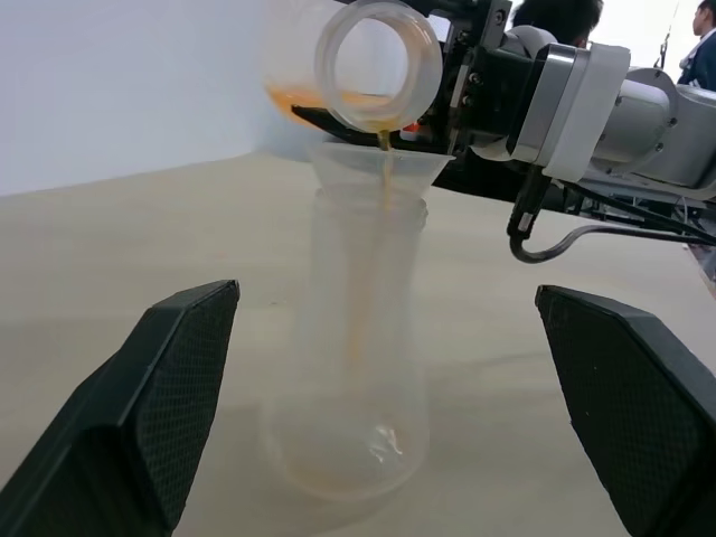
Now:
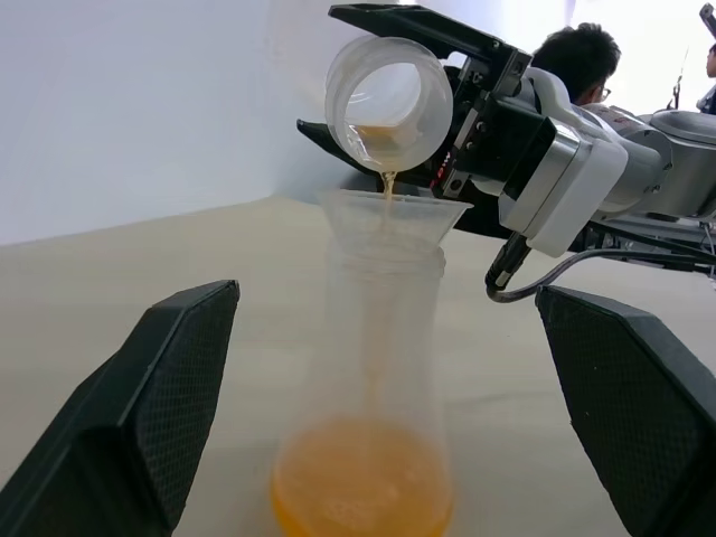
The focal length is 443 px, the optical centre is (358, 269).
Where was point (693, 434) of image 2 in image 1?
on the gripper
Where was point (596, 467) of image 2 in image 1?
on the gripper
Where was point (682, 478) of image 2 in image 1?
on the gripper
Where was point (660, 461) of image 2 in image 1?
on the gripper
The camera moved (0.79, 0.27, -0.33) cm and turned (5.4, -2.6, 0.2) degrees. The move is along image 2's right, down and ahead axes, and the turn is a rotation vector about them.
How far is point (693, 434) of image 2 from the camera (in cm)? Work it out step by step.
In image 1: it moves with the camera, so can't triangulate
Estimated depth ≈ 5.8 cm
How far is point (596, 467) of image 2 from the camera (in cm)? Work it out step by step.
In image 1: it moves with the camera, so can't triangulate
Estimated depth ≈ 7.8 cm
